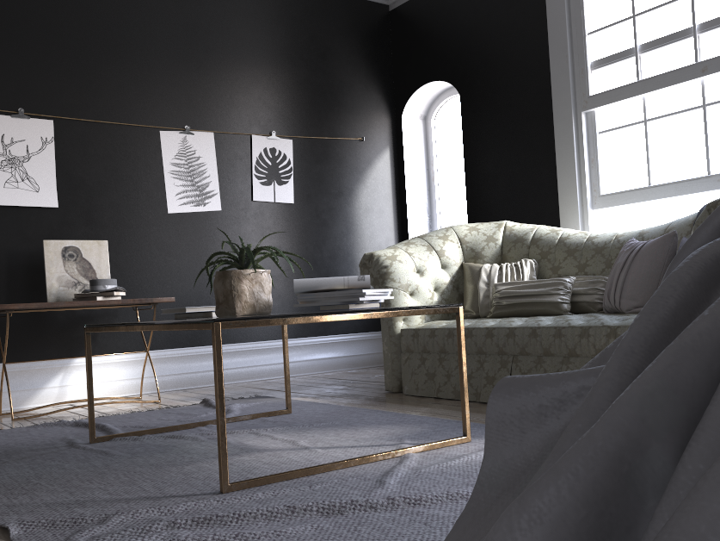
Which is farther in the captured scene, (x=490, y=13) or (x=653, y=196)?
(x=490, y=13)

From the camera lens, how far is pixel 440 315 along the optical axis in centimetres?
515

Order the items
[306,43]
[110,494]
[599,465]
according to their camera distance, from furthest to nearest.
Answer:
[306,43] > [110,494] > [599,465]

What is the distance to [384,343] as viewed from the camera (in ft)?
16.4

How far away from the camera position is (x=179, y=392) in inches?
230

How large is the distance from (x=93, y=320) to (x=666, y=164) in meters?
4.23

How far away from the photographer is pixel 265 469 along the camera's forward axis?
9.10 ft

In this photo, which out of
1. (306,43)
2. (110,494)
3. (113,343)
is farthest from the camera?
(306,43)

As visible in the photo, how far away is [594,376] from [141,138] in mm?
5807

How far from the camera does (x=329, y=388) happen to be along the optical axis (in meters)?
5.52

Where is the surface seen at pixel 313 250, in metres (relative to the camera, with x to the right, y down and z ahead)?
(-0.42, -0.18, 6.87)

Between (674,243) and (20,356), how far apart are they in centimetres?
435

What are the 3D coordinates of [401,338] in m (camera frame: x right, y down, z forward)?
(0.27, 0.44, 4.90)

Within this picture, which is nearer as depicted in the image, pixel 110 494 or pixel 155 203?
pixel 110 494

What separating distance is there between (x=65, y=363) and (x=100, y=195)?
128 centimetres

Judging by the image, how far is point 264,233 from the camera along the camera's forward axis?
6.59 meters

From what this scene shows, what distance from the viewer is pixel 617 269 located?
4.30 meters

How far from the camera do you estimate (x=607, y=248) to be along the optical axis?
4.78 meters

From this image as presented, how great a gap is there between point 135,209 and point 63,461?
3.09 meters

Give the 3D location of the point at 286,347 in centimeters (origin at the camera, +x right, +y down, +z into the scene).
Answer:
(-41, 43, 422)

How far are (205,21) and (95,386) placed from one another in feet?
10.1

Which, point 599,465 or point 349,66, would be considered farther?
point 349,66

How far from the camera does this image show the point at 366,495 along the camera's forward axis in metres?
2.28
